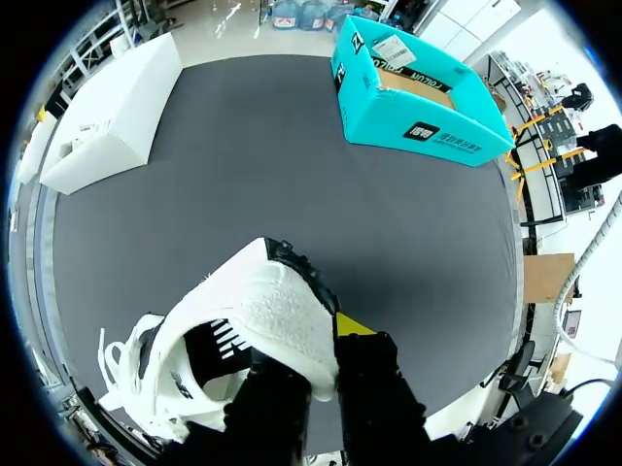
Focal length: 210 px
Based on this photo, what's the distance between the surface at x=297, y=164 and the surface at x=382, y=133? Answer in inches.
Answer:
About 6.4 inches.
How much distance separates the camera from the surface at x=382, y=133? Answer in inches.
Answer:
About 12.7 inches.
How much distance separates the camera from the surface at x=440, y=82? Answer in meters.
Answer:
About 0.411 meters.
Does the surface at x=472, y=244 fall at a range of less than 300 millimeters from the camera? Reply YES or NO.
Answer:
NO.
